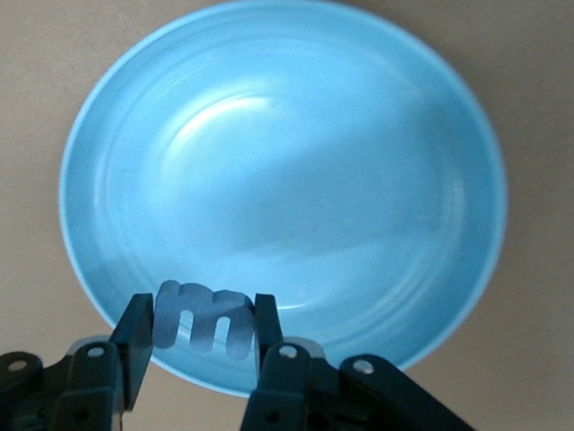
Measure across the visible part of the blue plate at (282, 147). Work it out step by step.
True size ≈ 19.0 cm
Opposite edges: (71, 135), (505, 214)
Size in pixels = √((505 - 71)² + (214 - 135)²) = 441 px
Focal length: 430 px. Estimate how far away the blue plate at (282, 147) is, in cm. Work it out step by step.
Distance from the camera = focal length × true size / size in pixels = 430 × 19.0 / 441 = 18.5 cm
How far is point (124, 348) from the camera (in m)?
0.123
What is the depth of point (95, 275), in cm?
21.8
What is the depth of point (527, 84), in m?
0.186
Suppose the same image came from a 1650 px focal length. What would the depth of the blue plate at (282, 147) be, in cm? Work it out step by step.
Distance from the camera = focal length × true size / size in pixels = 1650 × 19.0 / 441 = 71.1 cm
